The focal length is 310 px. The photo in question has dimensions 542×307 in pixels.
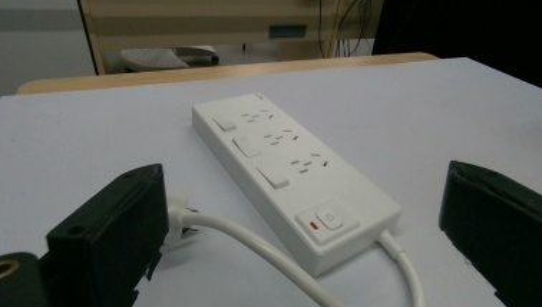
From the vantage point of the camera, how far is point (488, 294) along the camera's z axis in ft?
0.682

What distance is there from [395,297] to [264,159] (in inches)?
5.49

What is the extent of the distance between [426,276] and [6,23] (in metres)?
1.424

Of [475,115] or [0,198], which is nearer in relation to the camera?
[0,198]

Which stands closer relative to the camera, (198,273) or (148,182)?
(148,182)

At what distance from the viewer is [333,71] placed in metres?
0.517

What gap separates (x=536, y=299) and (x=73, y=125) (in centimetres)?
37.3

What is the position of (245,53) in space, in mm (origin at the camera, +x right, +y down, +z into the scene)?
(-185, -731, 2294)

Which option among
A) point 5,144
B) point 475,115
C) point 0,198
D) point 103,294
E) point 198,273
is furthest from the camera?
point 475,115

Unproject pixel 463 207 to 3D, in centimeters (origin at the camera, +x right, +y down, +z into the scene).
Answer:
(5.2, 1.4, 8.3)

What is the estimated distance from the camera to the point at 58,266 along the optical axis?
6.0 cm

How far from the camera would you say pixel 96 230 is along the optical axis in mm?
61

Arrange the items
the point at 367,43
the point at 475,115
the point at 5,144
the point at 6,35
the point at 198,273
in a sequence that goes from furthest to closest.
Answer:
1. the point at 367,43
2. the point at 6,35
3. the point at 475,115
4. the point at 5,144
5. the point at 198,273

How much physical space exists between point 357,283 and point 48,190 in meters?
0.248

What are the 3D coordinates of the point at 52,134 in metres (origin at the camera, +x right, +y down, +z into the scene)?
(-0.218, -0.019, 0.308)

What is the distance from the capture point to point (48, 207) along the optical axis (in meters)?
0.234

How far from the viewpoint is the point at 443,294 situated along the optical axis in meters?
0.205

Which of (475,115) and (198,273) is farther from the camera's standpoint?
(475,115)

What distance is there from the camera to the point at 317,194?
237 millimetres

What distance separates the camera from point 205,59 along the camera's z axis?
6.822ft

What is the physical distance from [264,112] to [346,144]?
96 millimetres

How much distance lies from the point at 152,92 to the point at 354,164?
26.5cm

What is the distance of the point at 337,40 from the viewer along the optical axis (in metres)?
1.755
